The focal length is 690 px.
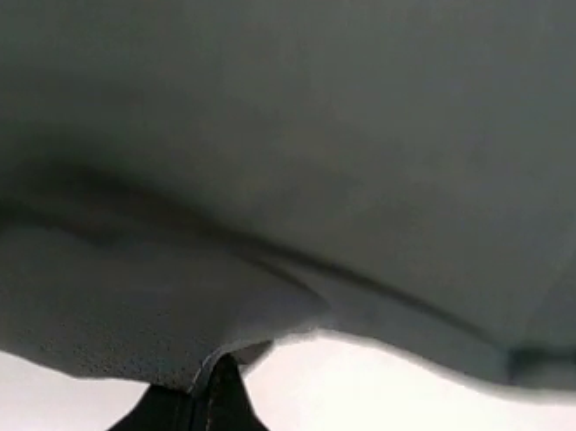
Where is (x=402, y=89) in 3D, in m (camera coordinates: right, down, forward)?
(0.038, -0.042, 0.241)

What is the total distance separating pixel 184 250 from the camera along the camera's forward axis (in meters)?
0.242

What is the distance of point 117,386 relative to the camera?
0.279m

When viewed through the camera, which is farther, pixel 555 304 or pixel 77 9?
pixel 555 304

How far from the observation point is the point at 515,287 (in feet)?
0.980

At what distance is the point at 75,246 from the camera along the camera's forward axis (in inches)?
8.81

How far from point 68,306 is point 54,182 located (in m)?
0.047

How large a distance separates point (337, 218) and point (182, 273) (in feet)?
0.215

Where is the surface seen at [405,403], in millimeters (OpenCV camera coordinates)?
(56, 89, 322)

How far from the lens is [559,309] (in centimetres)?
31.1

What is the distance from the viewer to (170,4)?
0.209 metres

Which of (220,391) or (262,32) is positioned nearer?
(220,391)

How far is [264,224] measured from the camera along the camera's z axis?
10.06 inches

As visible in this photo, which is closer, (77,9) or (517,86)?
(77,9)

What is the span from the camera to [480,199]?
272 millimetres

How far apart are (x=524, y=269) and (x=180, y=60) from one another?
16.8 cm

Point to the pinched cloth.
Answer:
[121,314]

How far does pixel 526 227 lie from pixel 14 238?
0.195 metres
